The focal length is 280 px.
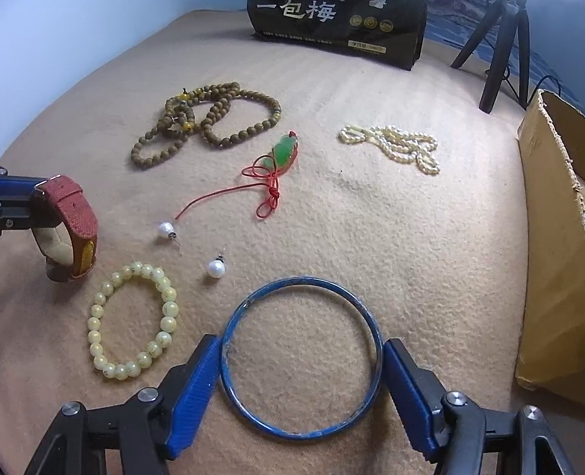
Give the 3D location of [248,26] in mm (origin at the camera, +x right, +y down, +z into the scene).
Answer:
(-77, -369, 388)

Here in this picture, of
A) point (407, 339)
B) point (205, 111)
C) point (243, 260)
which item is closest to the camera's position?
point (407, 339)

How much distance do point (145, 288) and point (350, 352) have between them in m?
0.11

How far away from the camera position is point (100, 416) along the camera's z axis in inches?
2.29

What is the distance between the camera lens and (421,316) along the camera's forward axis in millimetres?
119

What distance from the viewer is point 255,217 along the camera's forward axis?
0.500ft

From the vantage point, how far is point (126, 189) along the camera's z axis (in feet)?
0.57

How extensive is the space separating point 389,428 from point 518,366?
7.4cm

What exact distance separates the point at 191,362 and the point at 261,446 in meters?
0.05

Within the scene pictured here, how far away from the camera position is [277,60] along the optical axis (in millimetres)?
284

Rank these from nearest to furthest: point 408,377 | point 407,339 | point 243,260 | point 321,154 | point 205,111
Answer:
point 408,377 < point 407,339 < point 243,260 < point 321,154 < point 205,111

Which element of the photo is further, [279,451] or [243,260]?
[243,260]

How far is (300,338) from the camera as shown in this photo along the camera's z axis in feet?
0.38

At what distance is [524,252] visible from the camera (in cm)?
13.6

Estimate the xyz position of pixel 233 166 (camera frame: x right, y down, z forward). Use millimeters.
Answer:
(-38, -46, 177)

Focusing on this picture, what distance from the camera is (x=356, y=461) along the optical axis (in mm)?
86

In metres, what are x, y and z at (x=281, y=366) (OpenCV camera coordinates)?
(-0.005, 0.054, 0.110)

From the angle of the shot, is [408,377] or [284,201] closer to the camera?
[408,377]

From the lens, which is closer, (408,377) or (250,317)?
(408,377)

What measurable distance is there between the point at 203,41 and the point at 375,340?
18.31 inches

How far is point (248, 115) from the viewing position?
0.697ft

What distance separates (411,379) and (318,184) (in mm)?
119

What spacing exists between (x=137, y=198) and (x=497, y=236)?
232 mm
